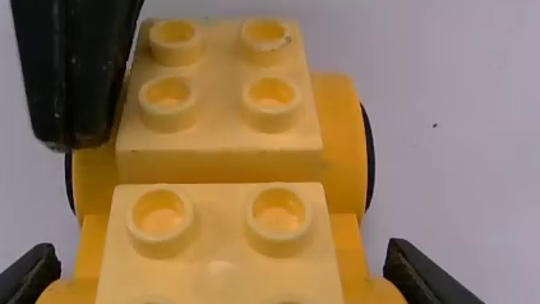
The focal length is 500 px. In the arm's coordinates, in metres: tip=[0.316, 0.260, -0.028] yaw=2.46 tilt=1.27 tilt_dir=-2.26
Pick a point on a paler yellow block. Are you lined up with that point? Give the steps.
Paler yellow block: pixel (220, 293)
Spot straight below the gripper: (223, 271)
Gap right in the picture: about -0.001 m
Gap up in the picture: about -0.016 m
Picture right, in the arm's axes = (cos(yaw), sin(yaw)) = (cos(2.46), sin(2.46)) = (-0.777, 0.630)
Picture up, in the arm's axes = (-sin(yaw), cos(yaw)) = (-0.630, -0.777)
Move = gap right * picture right + gap up * picture up = -0.001 * (-0.777, 0.630) + (-0.016) * (-0.630, -0.777) = (0.011, 0.012) m
New position = tip + move = (0.316, 0.260) + (0.011, 0.012) = (0.327, 0.272) m
Distance to move = sqrt(0.011^2 + 0.012^2) = 0.016 m
Lined up (within 0.02 m)? 0.016 < 0.02, so yes
